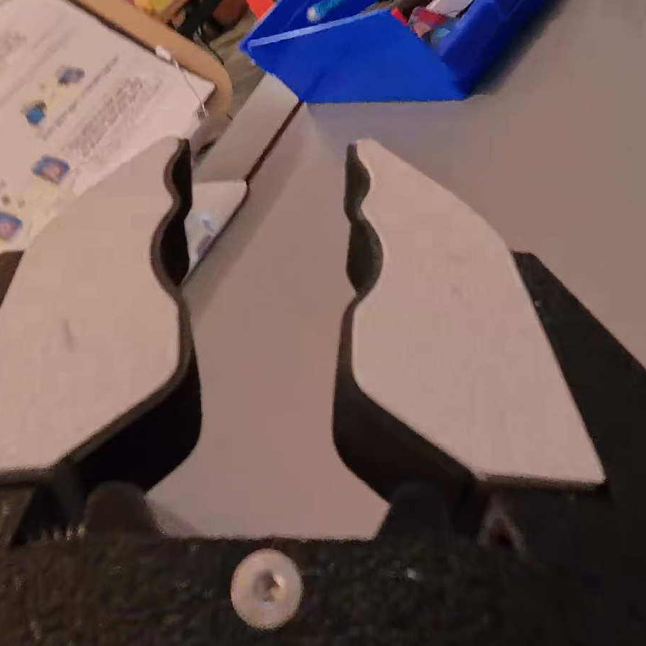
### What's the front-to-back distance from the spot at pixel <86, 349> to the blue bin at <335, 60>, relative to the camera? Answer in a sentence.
That's about 0.41 meters.

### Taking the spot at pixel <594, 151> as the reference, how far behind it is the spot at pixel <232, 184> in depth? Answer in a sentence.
The spot at pixel <232, 184> sits 0.30 meters further back.

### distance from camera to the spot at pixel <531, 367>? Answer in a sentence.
It's roughly 0.08 meters from the lens.

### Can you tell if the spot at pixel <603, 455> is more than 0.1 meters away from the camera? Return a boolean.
False

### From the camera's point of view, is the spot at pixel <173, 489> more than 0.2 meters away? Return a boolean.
True

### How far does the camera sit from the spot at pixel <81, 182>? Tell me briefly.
Roughly 0.48 meters.

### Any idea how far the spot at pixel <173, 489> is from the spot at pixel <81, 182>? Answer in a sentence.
They're about 0.26 meters apart.

